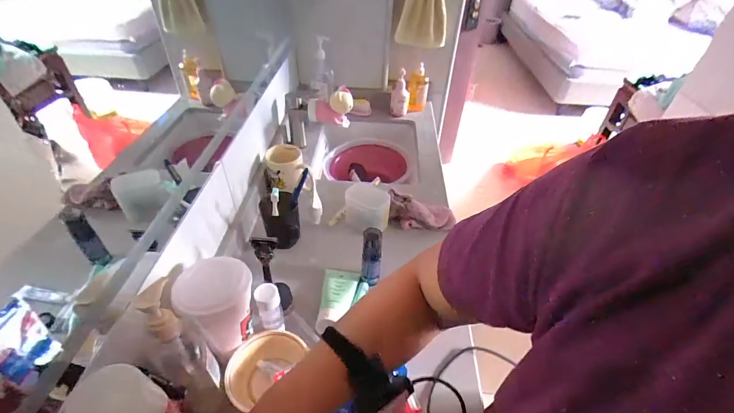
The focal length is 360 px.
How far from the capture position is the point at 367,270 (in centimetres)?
64.7

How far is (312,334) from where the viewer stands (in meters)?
0.58

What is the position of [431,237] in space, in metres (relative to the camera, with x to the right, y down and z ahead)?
(0.141, 0.067, 0.774)

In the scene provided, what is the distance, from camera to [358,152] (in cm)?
114.5

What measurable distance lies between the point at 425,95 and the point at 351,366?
1058 millimetres

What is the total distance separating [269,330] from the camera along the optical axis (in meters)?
0.54

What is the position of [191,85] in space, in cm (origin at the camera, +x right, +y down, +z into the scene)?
(-57.8, -39.7, 117.9)

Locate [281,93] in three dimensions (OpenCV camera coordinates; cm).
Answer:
(-22.9, -30.3, 96.0)

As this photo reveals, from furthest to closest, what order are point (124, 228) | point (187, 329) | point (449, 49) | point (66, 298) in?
point (449, 49) > point (124, 228) > point (66, 298) > point (187, 329)

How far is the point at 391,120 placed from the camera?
1195mm

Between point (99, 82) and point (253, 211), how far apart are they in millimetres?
2257

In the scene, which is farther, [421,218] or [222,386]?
[421,218]

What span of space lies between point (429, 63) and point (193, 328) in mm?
1066

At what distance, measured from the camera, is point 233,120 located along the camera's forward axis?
902mm

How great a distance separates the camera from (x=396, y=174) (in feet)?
3.90

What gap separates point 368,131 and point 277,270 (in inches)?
25.28

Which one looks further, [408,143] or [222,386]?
[408,143]

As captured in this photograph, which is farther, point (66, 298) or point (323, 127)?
point (323, 127)

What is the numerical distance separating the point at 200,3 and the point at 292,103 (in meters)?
0.38

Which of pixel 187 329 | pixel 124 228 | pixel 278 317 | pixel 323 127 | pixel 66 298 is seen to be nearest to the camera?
pixel 187 329

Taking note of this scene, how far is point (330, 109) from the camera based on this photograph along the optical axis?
0.90 m

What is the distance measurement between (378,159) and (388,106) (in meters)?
0.18

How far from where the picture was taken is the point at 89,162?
2.29 meters
